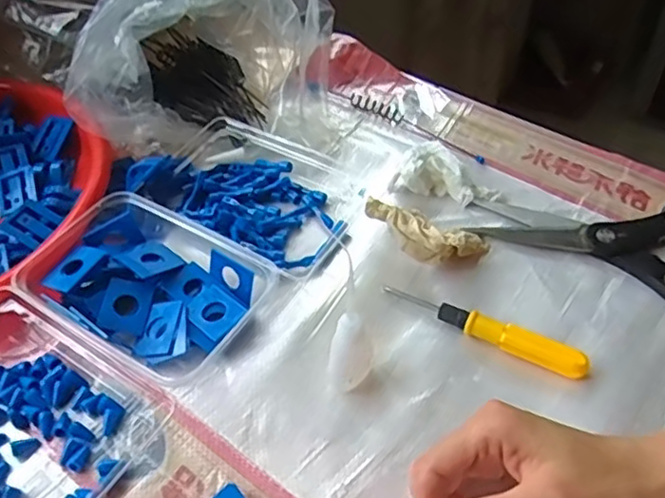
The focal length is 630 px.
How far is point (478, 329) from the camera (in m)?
0.418
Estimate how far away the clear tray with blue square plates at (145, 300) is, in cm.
45.2
